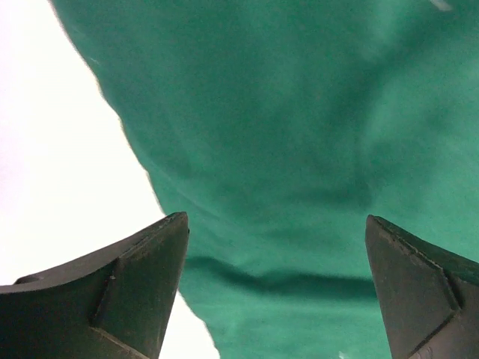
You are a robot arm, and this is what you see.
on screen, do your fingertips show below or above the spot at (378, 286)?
above
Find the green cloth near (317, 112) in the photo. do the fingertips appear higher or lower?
lower
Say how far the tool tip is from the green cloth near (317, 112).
around 52 millimetres
